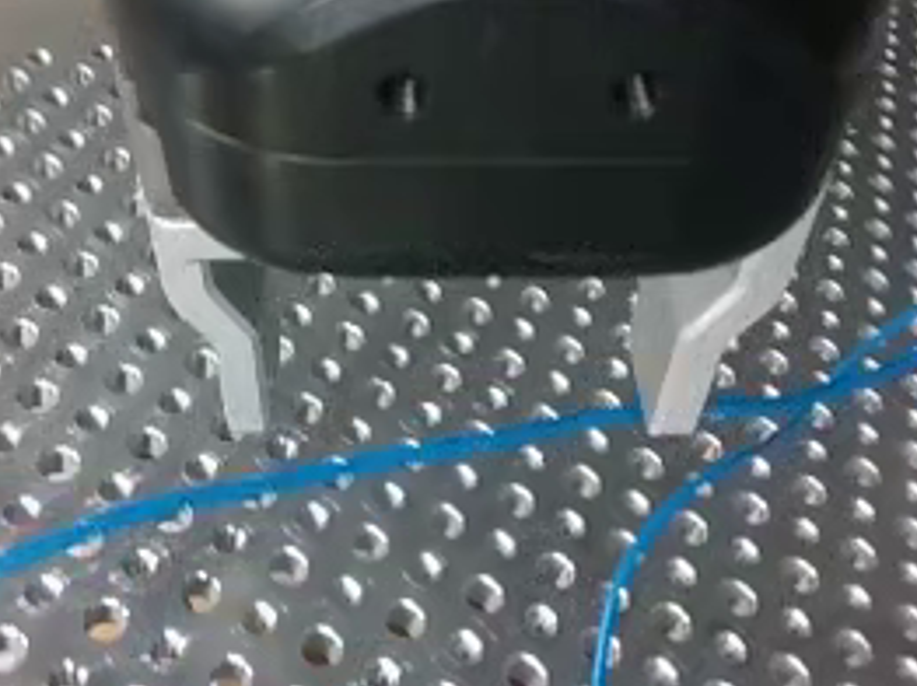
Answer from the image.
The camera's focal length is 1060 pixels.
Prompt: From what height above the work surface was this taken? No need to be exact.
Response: about 21 cm

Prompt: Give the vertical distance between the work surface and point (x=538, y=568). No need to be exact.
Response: about 0 cm

